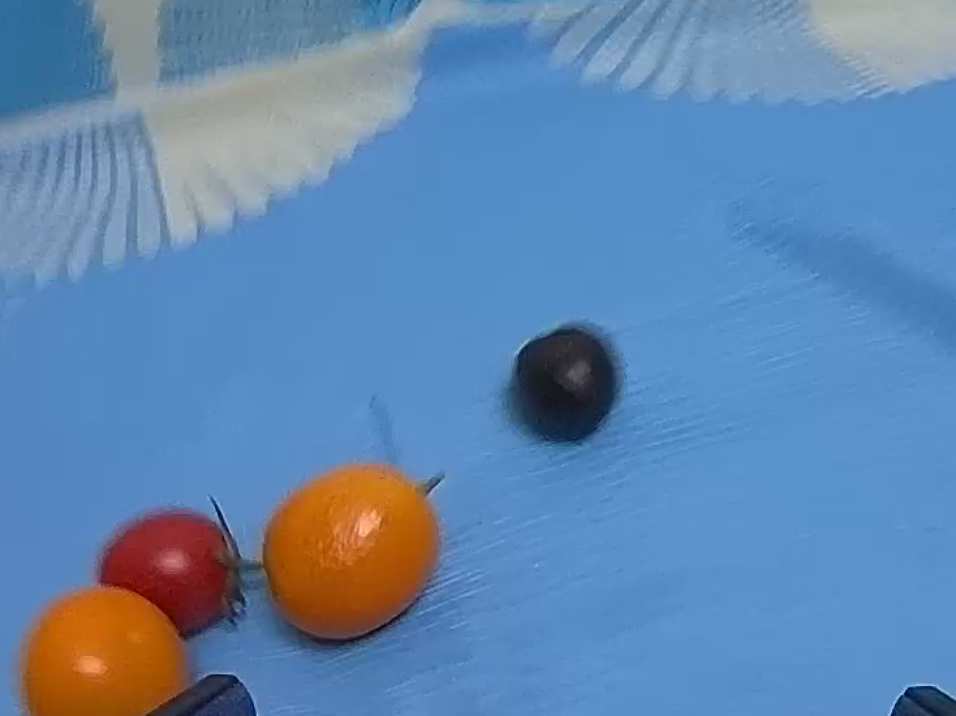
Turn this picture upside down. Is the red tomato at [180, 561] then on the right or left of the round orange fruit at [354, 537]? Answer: right
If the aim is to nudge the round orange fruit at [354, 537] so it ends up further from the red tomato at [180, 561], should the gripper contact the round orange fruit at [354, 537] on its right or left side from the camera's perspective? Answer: left
